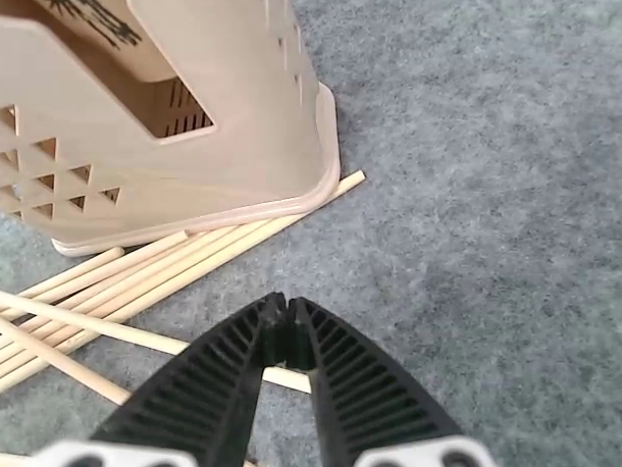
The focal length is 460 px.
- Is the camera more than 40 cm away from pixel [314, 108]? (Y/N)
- N
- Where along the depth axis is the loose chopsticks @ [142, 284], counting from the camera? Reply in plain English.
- Its depth is about 20.3 cm.
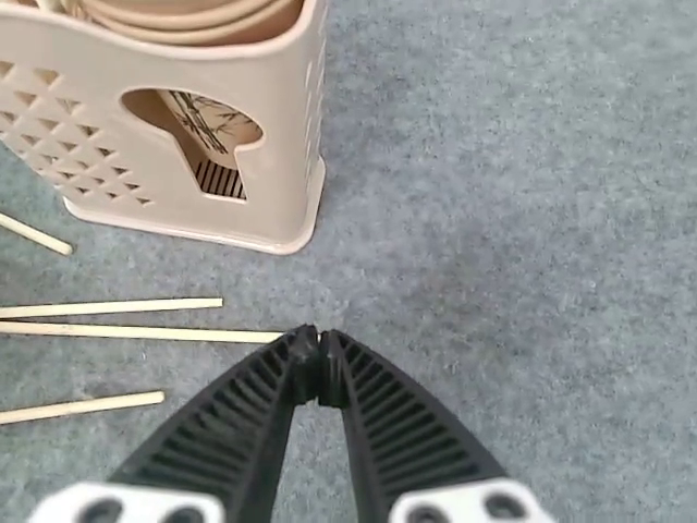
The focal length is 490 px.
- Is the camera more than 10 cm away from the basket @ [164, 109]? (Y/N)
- Y
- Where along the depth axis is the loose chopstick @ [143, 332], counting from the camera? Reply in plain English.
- Its depth is about 26.0 cm.
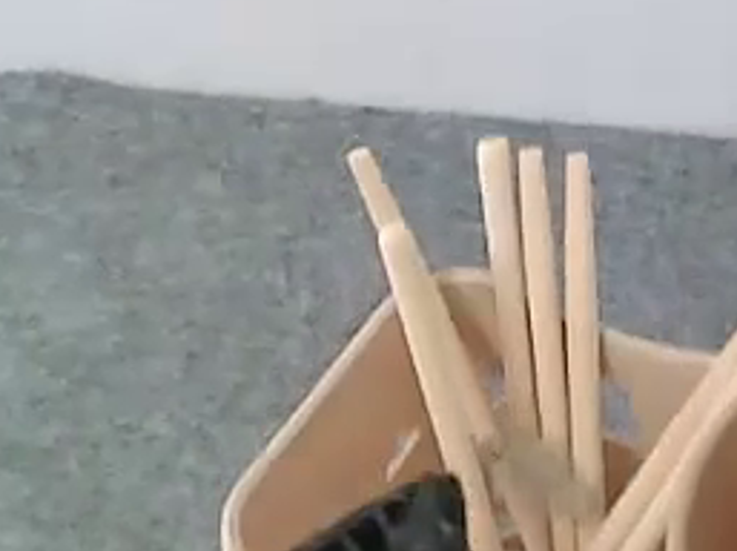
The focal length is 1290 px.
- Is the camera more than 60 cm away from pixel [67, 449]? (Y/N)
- N
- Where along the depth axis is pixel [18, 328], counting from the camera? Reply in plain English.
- Its depth is about 46.6 cm.
